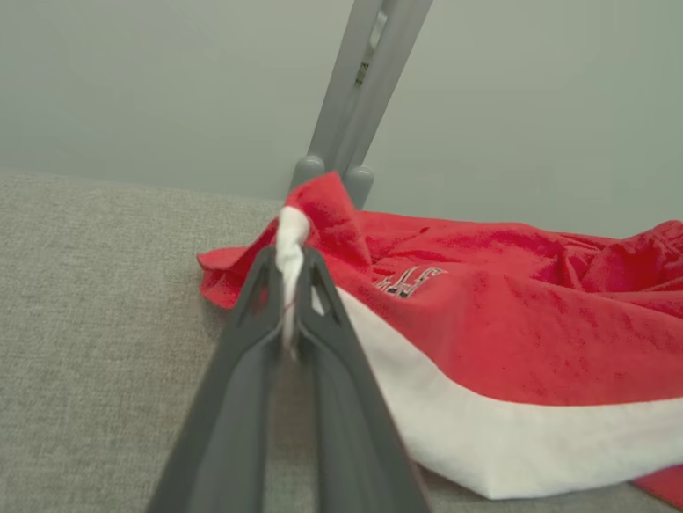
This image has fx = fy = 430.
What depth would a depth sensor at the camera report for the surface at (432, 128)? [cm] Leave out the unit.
56.3
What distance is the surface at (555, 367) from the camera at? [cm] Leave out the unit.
19.0
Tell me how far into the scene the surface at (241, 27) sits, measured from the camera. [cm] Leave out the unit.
43.1
